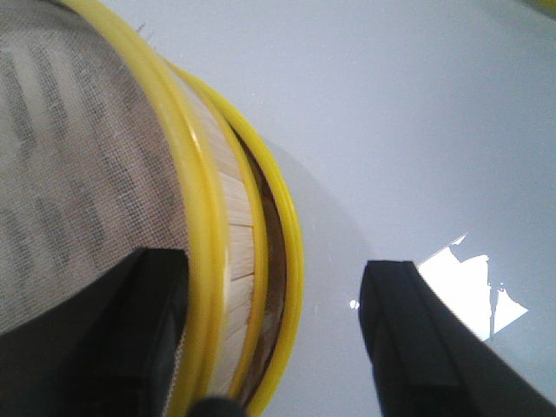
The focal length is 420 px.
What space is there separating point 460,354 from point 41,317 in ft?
0.247

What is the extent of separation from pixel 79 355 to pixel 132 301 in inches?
0.75

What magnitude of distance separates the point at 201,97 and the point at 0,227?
9.9 cm

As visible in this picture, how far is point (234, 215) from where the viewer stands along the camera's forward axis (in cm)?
14.1

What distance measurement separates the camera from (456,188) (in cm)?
25.3

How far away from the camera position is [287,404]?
0.246 metres

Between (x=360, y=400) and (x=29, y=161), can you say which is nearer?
(x=29, y=161)

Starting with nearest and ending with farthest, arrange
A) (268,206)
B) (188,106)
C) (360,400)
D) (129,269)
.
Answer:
(129,269)
(188,106)
(268,206)
(360,400)

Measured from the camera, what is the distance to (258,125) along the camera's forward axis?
0.851ft

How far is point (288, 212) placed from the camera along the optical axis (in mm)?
205

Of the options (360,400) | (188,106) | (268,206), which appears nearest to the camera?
(188,106)

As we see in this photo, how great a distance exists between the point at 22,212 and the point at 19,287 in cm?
3.0

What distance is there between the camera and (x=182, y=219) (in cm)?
15.7

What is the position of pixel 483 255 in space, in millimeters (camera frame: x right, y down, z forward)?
(119, 39, 250)

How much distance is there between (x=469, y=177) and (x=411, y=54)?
8.2 cm

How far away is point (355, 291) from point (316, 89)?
0.123m

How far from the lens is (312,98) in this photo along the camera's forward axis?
260 mm

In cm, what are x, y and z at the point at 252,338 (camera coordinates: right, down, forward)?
(-0.9, 5.3, 15.3)

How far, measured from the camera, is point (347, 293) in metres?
0.250

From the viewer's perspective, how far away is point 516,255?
0.249 meters

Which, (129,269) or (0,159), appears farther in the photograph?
(0,159)

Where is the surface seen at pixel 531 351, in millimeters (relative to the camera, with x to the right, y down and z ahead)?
(144, 93, 245)

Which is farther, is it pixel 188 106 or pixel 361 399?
pixel 361 399
